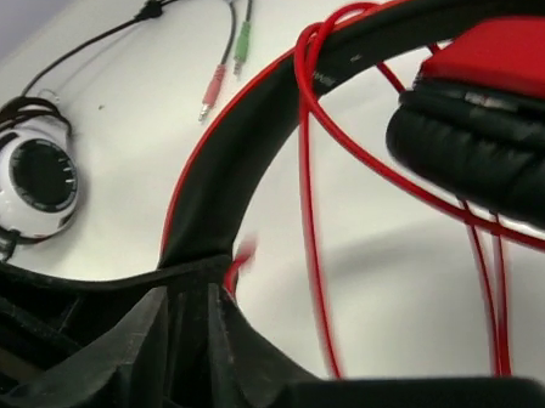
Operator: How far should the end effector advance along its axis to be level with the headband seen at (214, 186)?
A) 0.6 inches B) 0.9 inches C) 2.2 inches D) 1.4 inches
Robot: C)
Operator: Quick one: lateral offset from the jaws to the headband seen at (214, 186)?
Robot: right 0.4 inches
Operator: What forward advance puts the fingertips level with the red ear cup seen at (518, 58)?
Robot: 0.4 inches
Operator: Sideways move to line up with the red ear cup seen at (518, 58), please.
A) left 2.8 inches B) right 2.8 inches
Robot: B)
